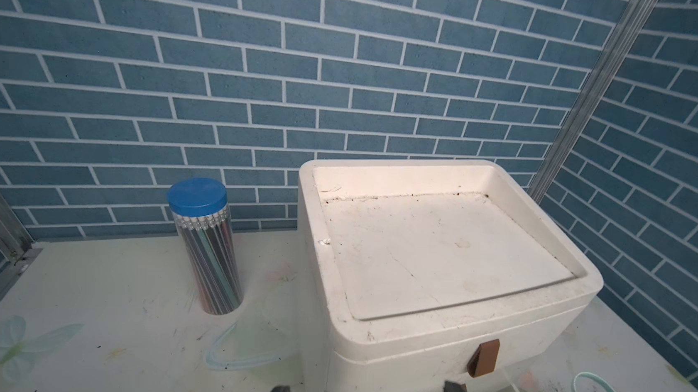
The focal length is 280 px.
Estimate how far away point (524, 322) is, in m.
0.240
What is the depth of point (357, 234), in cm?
27.8
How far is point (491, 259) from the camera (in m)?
0.281
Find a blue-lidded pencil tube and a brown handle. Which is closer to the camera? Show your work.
Blue-lidded pencil tube: pixel (198, 195), depth ≈ 35.4 cm
Brown handle: pixel (480, 366), depth ≈ 24.5 cm
Depths: 24.5 < 35.4
Closer to the camera: brown handle
